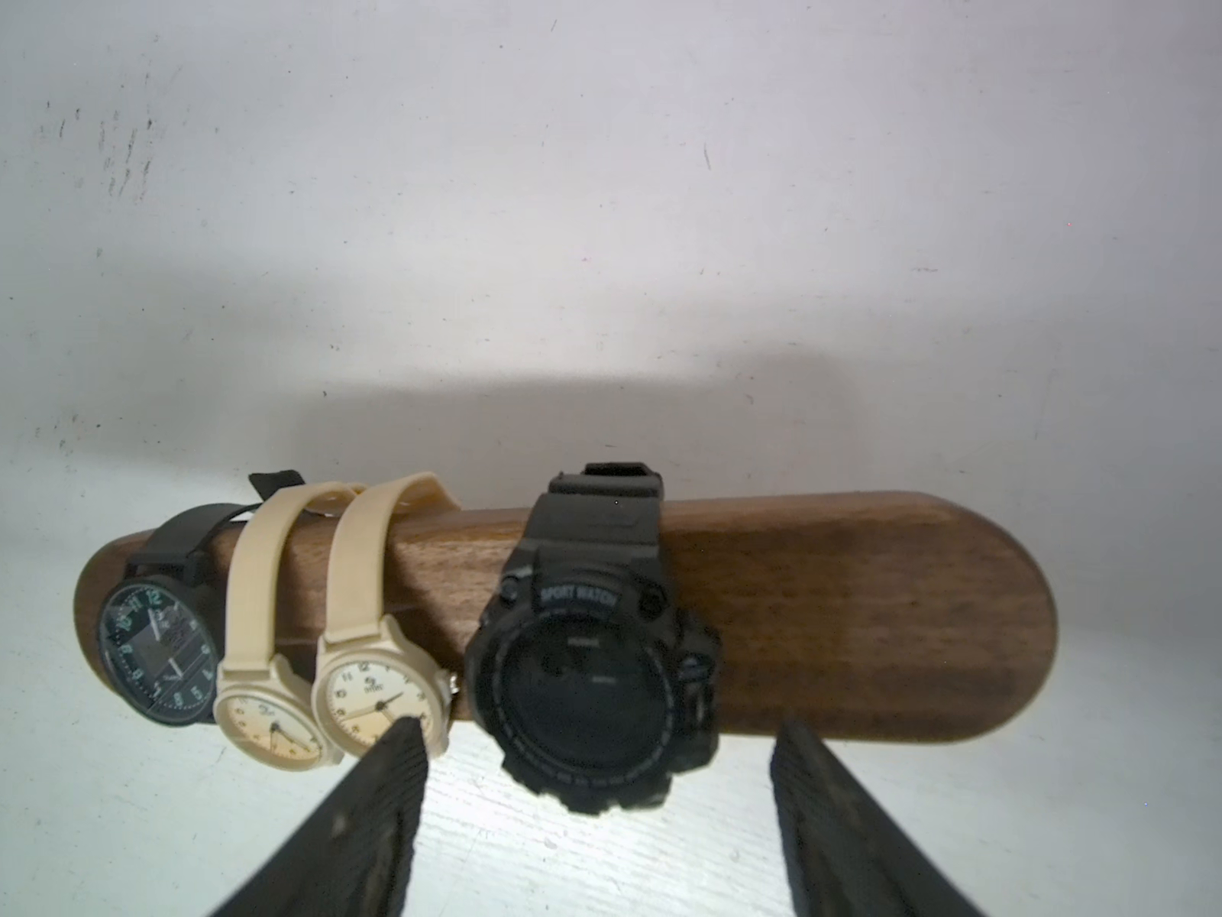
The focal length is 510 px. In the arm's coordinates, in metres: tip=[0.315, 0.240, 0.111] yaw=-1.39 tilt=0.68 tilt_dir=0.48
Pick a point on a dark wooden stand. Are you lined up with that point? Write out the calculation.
Dark wooden stand: at (844, 620)
Going straight down, the gripper lands at: (607, 728)
Gap right in the image ≈ 0.048 m
Gap up in the image ≈ 0.021 m
Image right, in the arm's axes = (cos(yaw), sin(yaw)) = (cos(-1.39), sin(-1.39)) = (0.180, -0.984)
Image up, in the arm's axes = (-sin(yaw), cos(yaw)) = (0.984, 0.180)
Move = gap right × image right + gap up × image up = 0.048 × (0.180, -0.984) + 0.021 × (0.984, 0.180) = (0.029, -0.043) m
Target = tip + move = (0.315, 0.240) + (0.029, -0.043) = (0.344, 0.197) m
Distance to move = √(0.029² + (-0.043)²) = 0.052 m
Lined up (within 0.02 m)? 0.052 ≥ 0.02, so no
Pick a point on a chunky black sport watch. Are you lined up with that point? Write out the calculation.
Chunky black sport watch: at (586, 689)
Going straight down, the gripper lands at: (607, 728)
Gap right in the image ≈ -0.005 m
Gap up in the image ≈ 0.007 m
Image right, in the arm's axes = (cos(yaw), sin(yaw)) = (cos(-1.39), sin(-1.39)) = (0.180, -0.984)
Image up, in the arm's axes = (-sin(yaw), cos(yaw)) = (0.984, 0.180)
Move = gap right × image right + gap up × image up = -0.005 × (0.180, -0.984) + 0.007 × (0.984, 0.180) = (0.006, 0.006) m
Target = tip + move = (0.315, 0.240) + (0.006, 0.006) = (0.321, 0.246) m
Distance to move = √(0.006² + 0.006²) = 0.008 m
Lined up (within 0.02 m)? 0.008 < 0.02, so yes
